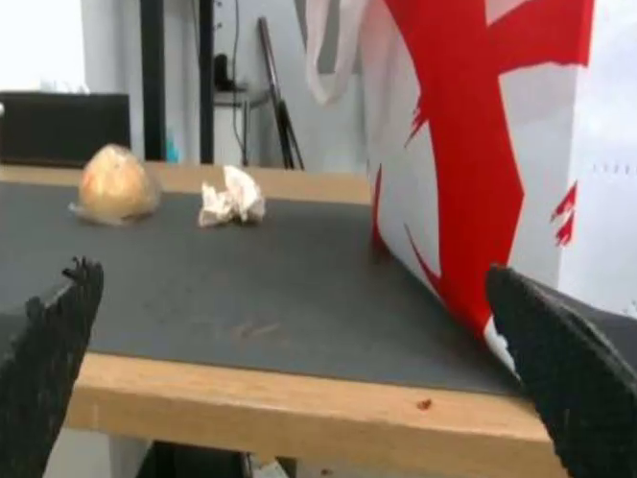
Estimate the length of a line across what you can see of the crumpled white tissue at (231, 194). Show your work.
Real size ≈ 6.7 cm
Opposite edges: (201, 197), (261, 192)
Size in the image = sqrt((261 - 201)^2 + (197 - 192)^2) = 60 px
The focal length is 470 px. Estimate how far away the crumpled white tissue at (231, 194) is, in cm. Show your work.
Depth = focal length * real size / size in the image = 470 * 6.7 / 60 = 52.5 cm
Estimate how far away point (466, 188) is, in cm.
26.2
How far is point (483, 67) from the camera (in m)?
0.24
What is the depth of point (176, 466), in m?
1.37
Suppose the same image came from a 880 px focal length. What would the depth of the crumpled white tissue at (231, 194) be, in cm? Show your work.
Depth = focal length * real size / size in the image = 880 * 6.7 / 60 = 98.3 cm
